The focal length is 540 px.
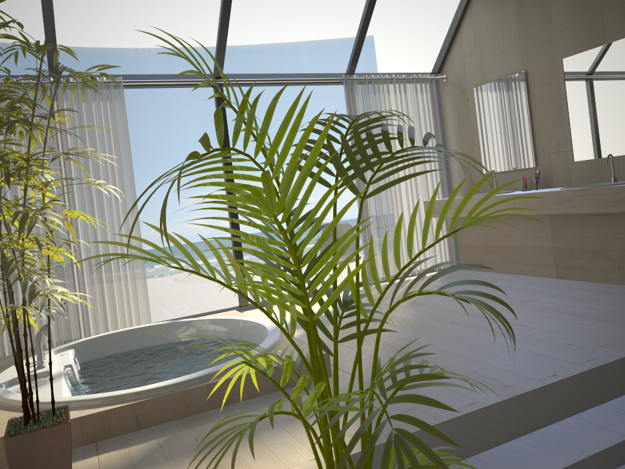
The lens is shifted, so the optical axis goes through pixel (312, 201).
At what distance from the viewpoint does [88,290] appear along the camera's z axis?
4.28 m

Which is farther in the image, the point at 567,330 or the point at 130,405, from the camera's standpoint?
the point at 567,330

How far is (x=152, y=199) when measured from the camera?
47.8 feet

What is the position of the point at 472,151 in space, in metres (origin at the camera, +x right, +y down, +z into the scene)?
(1.65, -0.53, 5.59)

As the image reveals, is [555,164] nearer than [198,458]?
No

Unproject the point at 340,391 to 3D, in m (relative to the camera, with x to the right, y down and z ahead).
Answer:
(0.14, 0.90, 2.58)

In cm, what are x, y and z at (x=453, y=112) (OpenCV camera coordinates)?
(151, -96, 578)

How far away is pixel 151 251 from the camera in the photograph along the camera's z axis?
1450 centimetres

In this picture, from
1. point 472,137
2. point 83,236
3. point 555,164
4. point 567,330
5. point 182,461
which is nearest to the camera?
point 182,461

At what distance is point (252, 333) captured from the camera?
3.63m

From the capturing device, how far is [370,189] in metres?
5.40

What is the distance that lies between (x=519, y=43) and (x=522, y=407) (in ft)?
11.9

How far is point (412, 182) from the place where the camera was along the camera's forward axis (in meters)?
5.64

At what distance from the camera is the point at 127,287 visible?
171 inches

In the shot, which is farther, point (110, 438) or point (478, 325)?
point (478, 325)

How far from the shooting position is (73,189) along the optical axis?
4.21 metres

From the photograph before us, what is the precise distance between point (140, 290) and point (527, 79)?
12.6ft

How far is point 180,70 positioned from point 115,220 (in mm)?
11425

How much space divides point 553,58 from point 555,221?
139 cm

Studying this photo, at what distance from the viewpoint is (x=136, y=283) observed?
172 inches

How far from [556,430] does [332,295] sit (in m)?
1.76

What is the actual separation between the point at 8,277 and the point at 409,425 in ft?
5.16

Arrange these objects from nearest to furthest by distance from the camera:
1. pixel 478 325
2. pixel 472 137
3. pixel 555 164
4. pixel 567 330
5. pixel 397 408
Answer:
1. pixel 397 408
2. pixel 567 330
3. pixel 478 325
4. pixel 555 164
5. pixel 472 137
